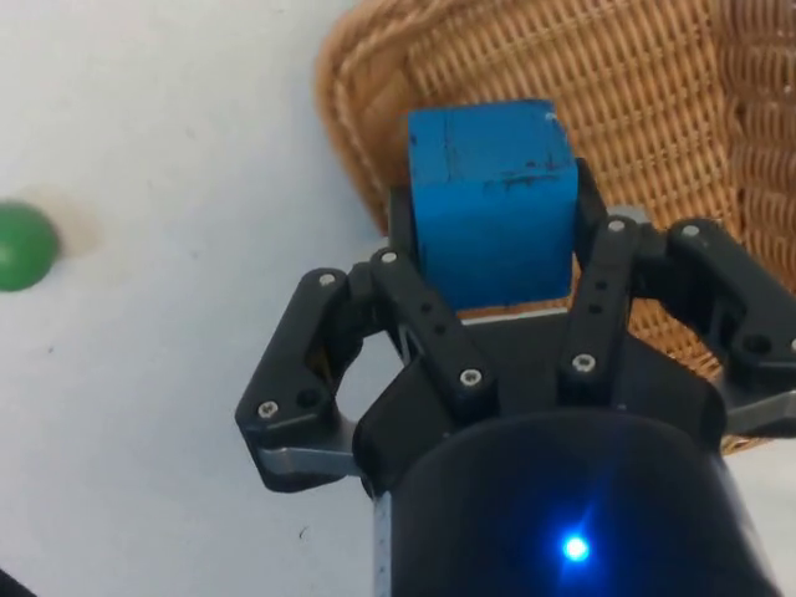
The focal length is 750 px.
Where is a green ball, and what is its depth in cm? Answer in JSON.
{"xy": [29, 239], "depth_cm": 36.6}
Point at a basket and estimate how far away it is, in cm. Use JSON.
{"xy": [673, 92], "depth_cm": 34.0}
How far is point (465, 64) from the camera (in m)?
0.328
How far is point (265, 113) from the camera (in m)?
0.357
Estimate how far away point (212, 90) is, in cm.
35.0
